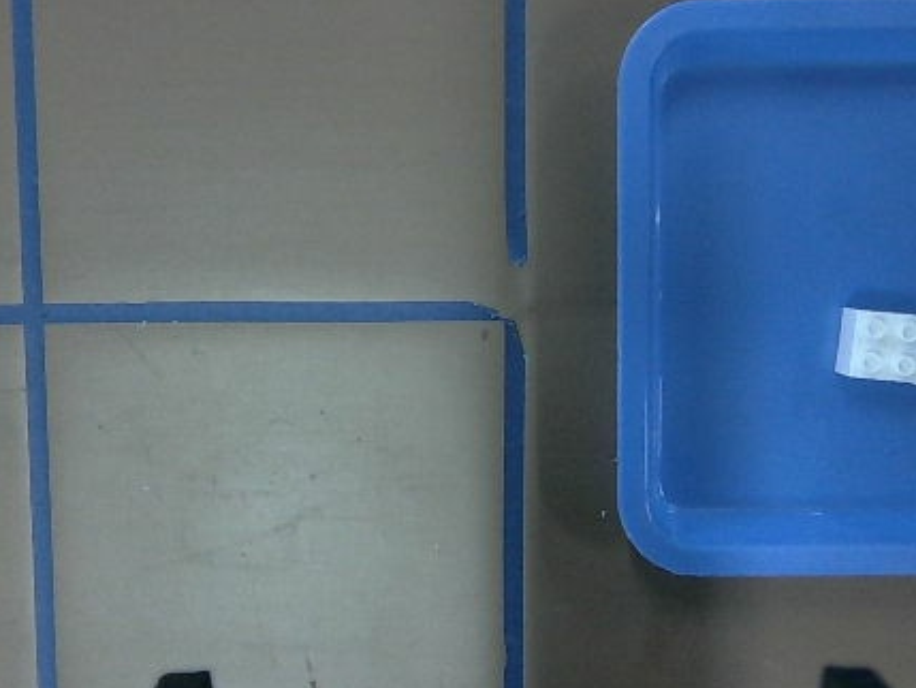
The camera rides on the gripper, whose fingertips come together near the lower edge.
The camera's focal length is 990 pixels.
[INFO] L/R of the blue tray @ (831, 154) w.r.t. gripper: right
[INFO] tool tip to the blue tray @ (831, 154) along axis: 33.5 cm
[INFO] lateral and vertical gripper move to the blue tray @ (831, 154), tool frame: 17.2 cm to the right and 10.3 cm up
